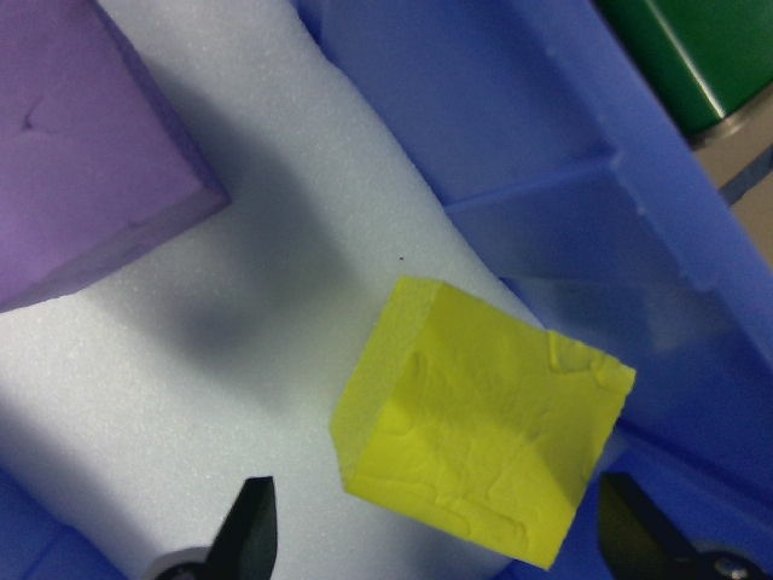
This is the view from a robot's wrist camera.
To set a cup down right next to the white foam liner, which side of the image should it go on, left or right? left
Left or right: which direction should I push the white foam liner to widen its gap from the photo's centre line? left
